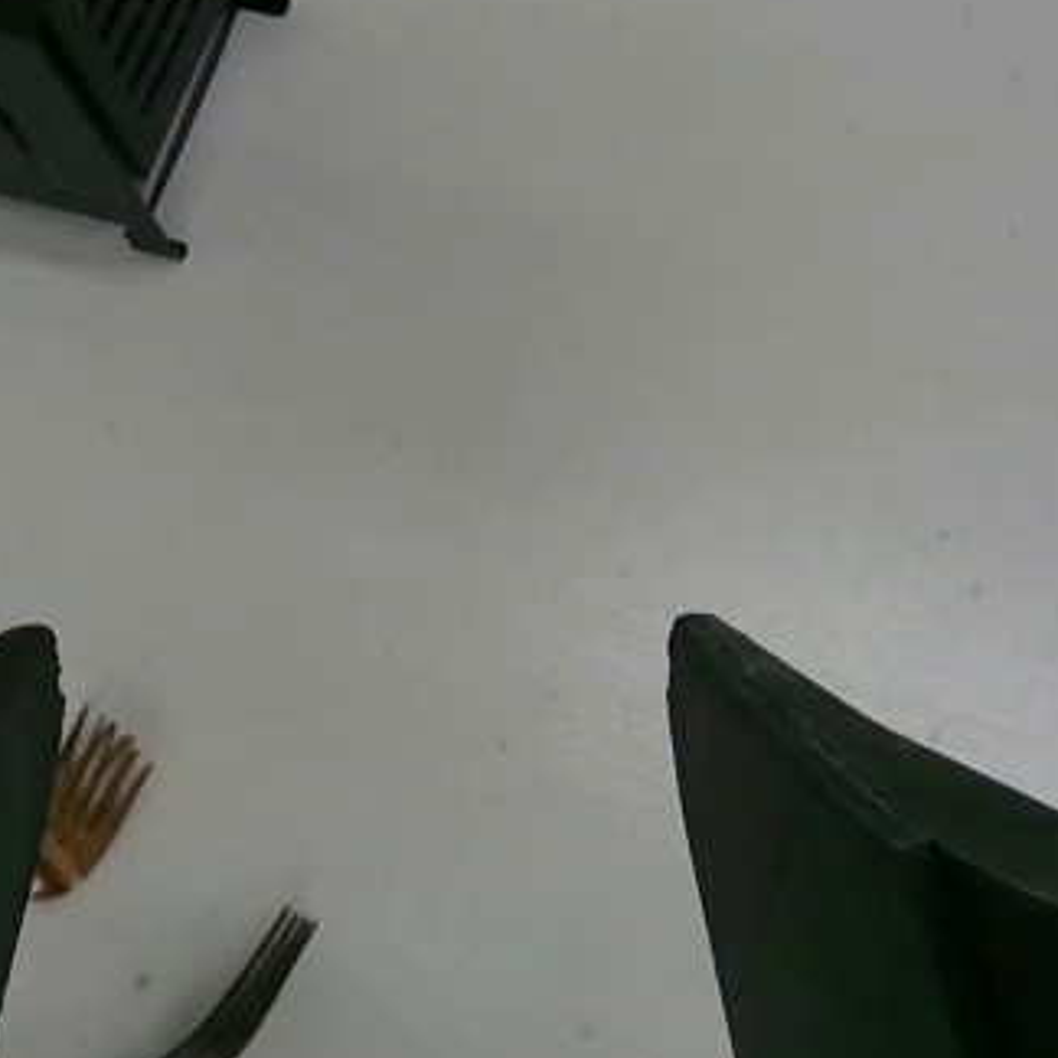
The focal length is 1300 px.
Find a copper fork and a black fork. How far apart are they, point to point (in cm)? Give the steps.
Copper fork: pixel (99, 775), depth ≈ 39.4 cm
Black fork: pixel (240, 1013), depth ≈ 37.0 cm
Gap in the image plane ≈ 7.8 cm
Depth gap = 39.4 − 37.0 = 2.4 cm
Total distance = √(gap in the image plane² + depth gap²) = √(7.8² + 2.4²) = 8.2 cm
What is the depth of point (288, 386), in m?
0.424
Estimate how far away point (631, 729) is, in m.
0.380
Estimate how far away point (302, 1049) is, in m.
0.367
